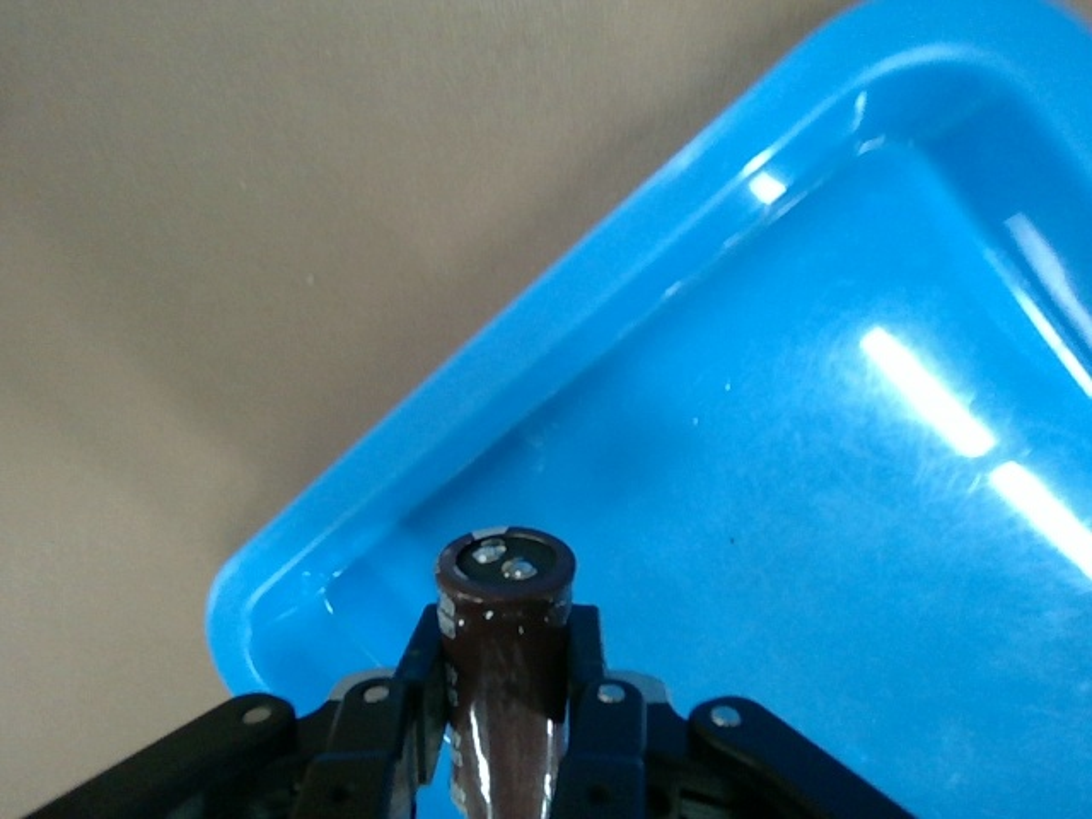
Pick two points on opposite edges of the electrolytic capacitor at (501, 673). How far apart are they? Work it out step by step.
Actual size ≈ 2.4 cm
Opposite edges: (449, 673), (569, 673)
Size in the image = 569 - 449 = 120 px
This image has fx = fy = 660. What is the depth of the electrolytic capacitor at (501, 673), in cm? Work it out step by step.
Distance from the camera = focal length · actual size / size in the image = 660 · 2.4 / 120 = 13.2 cm
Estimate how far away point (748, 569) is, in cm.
18.5
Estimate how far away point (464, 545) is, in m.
0.139
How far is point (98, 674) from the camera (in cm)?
25.1
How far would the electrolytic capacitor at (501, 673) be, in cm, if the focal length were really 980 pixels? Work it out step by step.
Distance from the camera = focal length · actual size / size in the image = 980 · 2.4 / 120 = 19.6 cm
